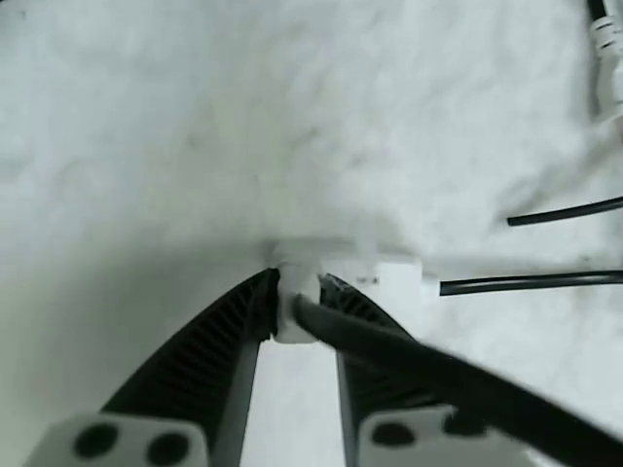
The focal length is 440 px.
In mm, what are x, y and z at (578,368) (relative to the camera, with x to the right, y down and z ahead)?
(92, 47, 149)

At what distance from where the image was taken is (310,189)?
0.467ft

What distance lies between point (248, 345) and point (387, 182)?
0.226ft

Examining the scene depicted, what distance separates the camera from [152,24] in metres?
0.137

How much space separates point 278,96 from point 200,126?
0.027 meters

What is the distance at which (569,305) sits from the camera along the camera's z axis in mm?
147

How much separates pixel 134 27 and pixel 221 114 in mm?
37

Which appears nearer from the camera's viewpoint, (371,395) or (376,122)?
(371,395)

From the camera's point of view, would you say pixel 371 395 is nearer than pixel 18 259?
Yes

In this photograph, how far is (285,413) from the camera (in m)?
0.149

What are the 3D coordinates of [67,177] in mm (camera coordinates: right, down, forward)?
(-75, -16, 139)

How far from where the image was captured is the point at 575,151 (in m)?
0.143

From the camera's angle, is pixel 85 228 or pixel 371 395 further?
pixel 85 228

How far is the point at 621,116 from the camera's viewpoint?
0.142 meters

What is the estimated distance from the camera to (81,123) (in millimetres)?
138

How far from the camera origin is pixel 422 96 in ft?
0.462

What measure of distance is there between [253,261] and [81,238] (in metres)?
0.055

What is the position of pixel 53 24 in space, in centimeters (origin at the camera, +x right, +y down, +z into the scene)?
(-7.8, -6.2, 13.6)

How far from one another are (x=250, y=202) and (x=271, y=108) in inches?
1.20

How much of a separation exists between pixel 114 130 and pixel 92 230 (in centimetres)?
3.2

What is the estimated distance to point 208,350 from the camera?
0.100 meters
